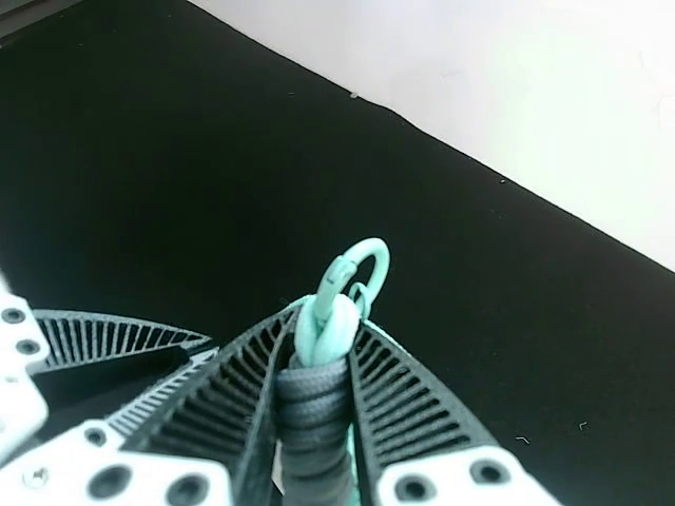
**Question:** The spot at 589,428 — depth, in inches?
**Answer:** 13.9in.

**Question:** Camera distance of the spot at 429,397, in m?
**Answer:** Looks like 0.091m.

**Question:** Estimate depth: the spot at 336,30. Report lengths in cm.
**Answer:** I'd estimate 52.3cm.

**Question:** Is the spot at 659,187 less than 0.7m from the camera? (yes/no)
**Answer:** yes

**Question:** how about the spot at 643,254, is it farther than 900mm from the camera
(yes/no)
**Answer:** no

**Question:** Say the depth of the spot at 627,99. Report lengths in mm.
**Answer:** Its depth is about 395mm.

